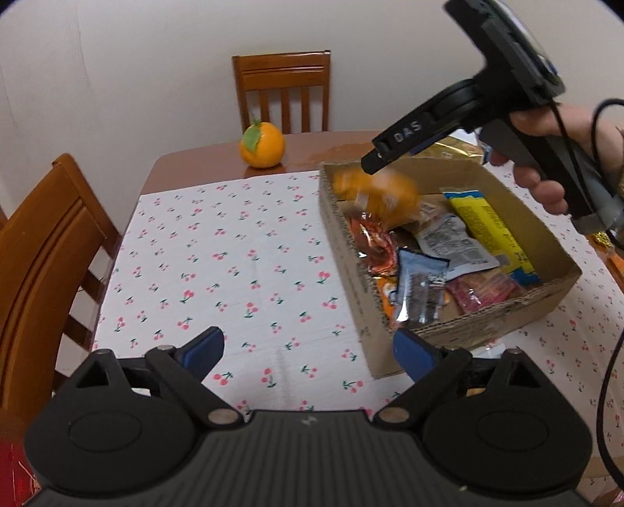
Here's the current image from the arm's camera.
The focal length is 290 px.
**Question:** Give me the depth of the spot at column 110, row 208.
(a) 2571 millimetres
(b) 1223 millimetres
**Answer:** (b) 1223 millimetres

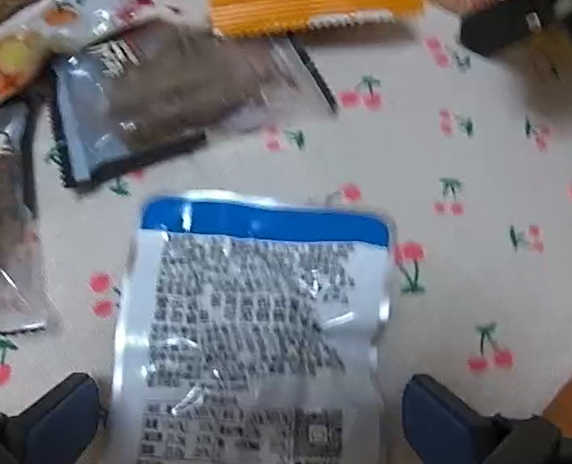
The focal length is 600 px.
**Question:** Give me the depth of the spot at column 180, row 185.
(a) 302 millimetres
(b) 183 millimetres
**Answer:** (b) 183 millimetres

